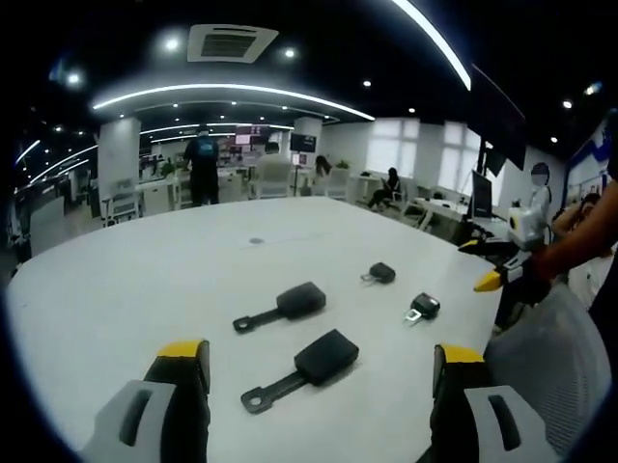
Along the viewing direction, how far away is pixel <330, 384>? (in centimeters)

Depth: 21.2 centimeters.

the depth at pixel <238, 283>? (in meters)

The depth is 0.389 meters.

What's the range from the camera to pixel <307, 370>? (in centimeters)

About 20.6 centimeters from the camera.

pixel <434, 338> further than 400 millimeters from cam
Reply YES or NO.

NO

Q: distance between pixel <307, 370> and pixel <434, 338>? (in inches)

Looks like 8.9 inches.

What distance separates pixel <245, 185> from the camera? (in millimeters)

It's about 3234 millimeters away.

